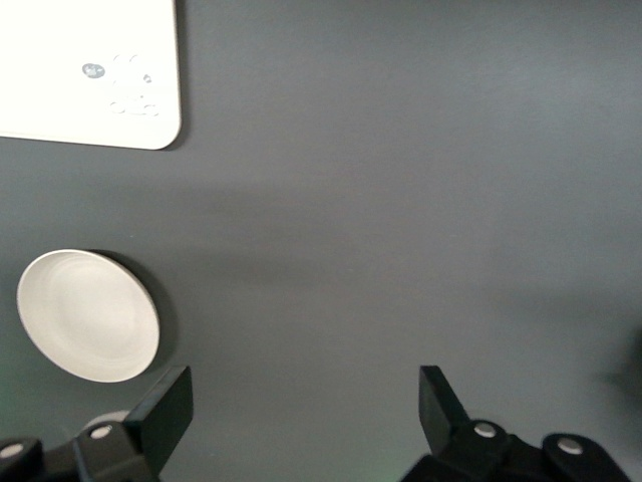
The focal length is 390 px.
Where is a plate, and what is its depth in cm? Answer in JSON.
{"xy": [87, 311], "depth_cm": 53.3}
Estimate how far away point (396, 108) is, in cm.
40.3
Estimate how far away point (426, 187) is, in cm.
42.5
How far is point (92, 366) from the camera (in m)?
0.559
